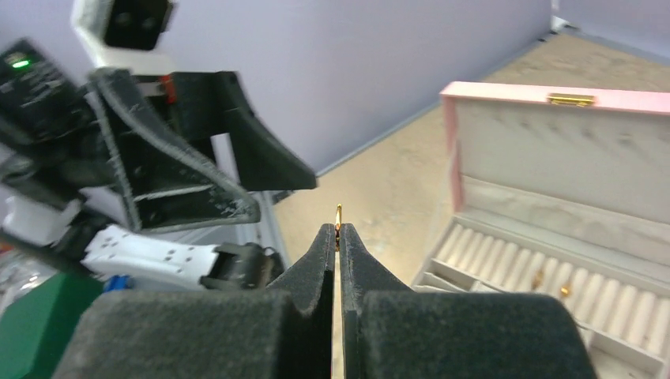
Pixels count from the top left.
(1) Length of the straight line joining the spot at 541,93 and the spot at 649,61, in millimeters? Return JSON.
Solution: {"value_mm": 468}
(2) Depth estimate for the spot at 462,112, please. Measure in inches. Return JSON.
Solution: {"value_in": 13.9}
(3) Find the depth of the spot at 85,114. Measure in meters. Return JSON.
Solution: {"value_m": 0.251}
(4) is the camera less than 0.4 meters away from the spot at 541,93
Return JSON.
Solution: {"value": true}
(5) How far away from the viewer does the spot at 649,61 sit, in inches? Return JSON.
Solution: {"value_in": 22.3}
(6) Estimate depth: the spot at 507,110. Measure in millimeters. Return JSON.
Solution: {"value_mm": 321}
